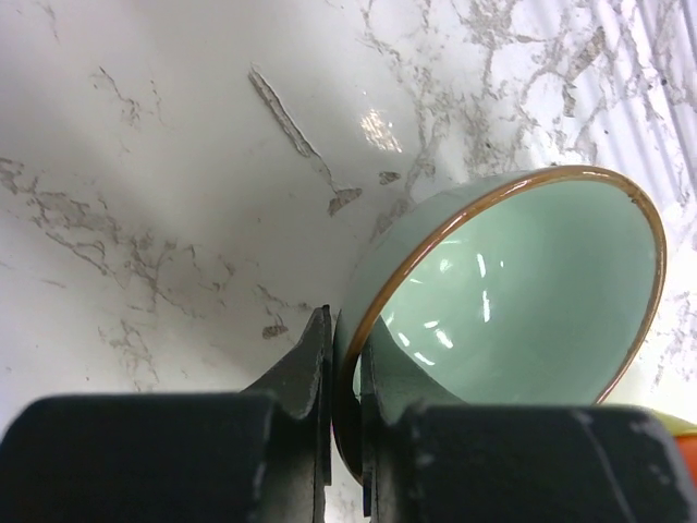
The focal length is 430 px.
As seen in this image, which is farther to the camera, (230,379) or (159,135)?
(230,379)

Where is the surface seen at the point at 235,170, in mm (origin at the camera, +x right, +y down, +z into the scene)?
(-44, -34, 157)

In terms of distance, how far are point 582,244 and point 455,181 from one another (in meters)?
0.059

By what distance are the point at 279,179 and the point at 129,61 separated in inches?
2.42

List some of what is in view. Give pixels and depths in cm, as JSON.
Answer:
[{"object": "green bowl", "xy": [512, 294], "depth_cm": 17.4}]

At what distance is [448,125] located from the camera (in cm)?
17.7

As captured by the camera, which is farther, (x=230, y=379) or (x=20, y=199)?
(x=230, y=379)

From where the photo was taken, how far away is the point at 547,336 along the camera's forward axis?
164mm

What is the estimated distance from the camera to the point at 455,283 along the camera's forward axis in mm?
181

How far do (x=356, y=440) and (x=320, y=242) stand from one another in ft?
0.271

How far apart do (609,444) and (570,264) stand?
136 mm

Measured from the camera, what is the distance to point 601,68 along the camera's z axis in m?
0.192

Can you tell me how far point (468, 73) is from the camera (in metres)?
0.173

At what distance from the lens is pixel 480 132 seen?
182 mm

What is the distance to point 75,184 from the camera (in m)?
0.143

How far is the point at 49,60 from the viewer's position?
132 millimetres

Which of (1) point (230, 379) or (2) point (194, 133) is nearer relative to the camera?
(2) point (194, 133)

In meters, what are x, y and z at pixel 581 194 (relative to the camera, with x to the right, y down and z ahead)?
(0.070, -0.021, 0.131)
